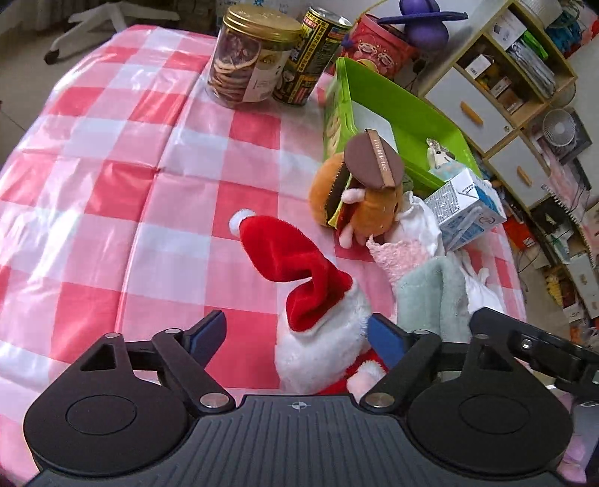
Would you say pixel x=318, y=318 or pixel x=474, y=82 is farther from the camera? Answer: pixel x=474, y=82
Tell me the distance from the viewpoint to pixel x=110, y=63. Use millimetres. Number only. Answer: 235
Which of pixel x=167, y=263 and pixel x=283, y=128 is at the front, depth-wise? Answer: pixel x=167, y=263
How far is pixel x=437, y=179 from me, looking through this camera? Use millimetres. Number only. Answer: 258
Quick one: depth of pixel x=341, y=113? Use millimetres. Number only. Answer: 249
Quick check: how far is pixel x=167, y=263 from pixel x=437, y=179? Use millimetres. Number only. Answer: 263
